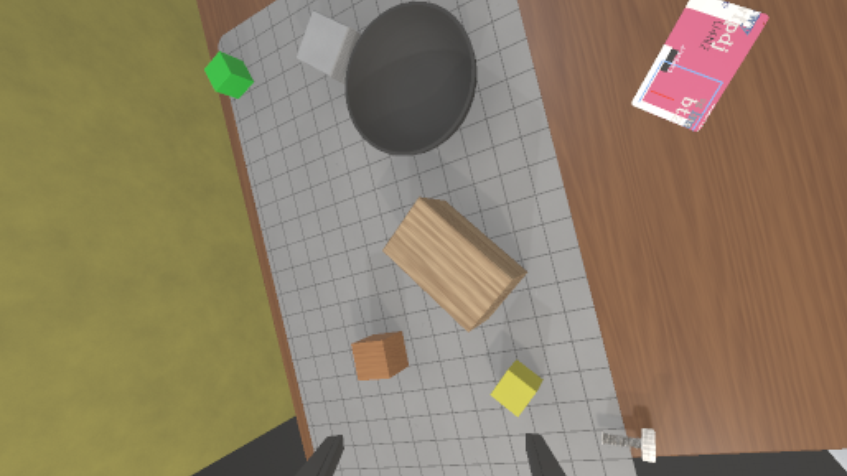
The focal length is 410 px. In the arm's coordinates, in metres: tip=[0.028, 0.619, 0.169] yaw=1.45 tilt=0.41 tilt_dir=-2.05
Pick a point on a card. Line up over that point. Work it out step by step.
Card: at (699, 60)
Spot straight below the gripper: (550, 311)
Error right in the picture ~ 0.107 m
Error up in the picture ~ 0.196 m
Picture right, in the arm's axes = (cos(yaw), sin(yaw)) = (cos(1.45), sin(1.45)) = (0.121, 0.993)
Picture up, in the arm's axes = (-sin(yaw), cos(yaw)) = (-0.993, 0.121)
Move = error right * picture right + error up * picture up = 0.107 * (0.121, 0.993) + 0.196 * (-0.993, 0.121) = (-0.182, 0.130) m
New position = tip + move = (0.028, 0.619) + (-0.182, 0.130) = (-0.154, 0.749) m
Distance to move = sqrt((-0.182)**2 + 0.130**2) = 0.224 m
Lined up already (within 0.02 m)? 0.224 >= 0.02, so no
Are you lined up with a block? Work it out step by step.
Block: at (516, 387)
Spot straight below the gripper: (550, 311)
Error right in the picture ~ -0.023 m
Error up in the picture ~ -0.060 m
Picture right, in the arm's axes = (cos(yaw), sin(yaw)) = (cos(1.45), sin(1.45)) = (0.121, 0.993)
Picture up, in the arm's axes = (-sin(yaw), cos(yaw)) = (-0.993, 0.121)
Move = error right * picture right + error up * picture up = -0.023 * (0.121, 0.993) + (-0.060) * (-0.993, 0.121) = (0.057, -0.030) m
New position = tip + move = (0.028, 0.619) + (0.057, -0.030) = (0.085, 0.589) m
Distance to move = sqrt(0.057**2 + (-0.030)**2) = 0.064 m
Lined up (within 0.02 m)? 0.064 >= 0.02, so no
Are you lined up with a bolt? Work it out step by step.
Bolt: at (636, 442)
Spot straight below the gripper: (550, 311)
Error right in the picture ~ 0.071 m
Error up in the picture ~ -0.096 m
Picture right, in the arm's axes = (cos(yaw), sin(yaw)) = (cos(1.45), sin(1.45)) = (0.121, 0.993)
Picture up, in the arm's axes = (-sin(yaw), cos(yaw)) = (-0.993, 0.121)
Move = error right * picture right + error up * picture up = 0.071 * (0.121, 0.993) + (-0.096) * (-0.993, 0.121) = (0.104, 0.059) m
New position = tip + move = (0.028, 0.619) + (0.104, 0.059) = (0.132, 0.678) m
Distance to move = sqrt(0.104**2 + 0.059**2) = 0.120 m
Lined up (within 0.02 m)? 0.120 >= 0.02, so no
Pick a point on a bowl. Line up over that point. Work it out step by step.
Bowl: at (411, 79)
Spot straight below the gripper: (550, 311)
Error right in the picture ~ -0.132 m
Error up in the picture ~ 0.214 m
Picture right, in the arm's axes = (cos(yaw), sin(yaw)) = (cos(1.45), sin(1.45)) = (0.121, 0.993)
Picture up, in the arm's axes = (-sin(yaw), cos(yaw)) = (-0.993, 0.121)
Move = error right * picture right + error up * picture up = -0.132 * (0.121, 0.993) + 0.214 * (-0.993, 0.121) = (-0.228, -0.105) m
New position = tip + move = (0.028, 0.619) + (-0.228, -0.105) = (-0.200, 0.514) m
Distance to move = sqrt((-0.228)**2 + (-0.105)**2) = 0.251 m
Lined up already (within 0.02 m)? 0.251 >= 0.02, so no
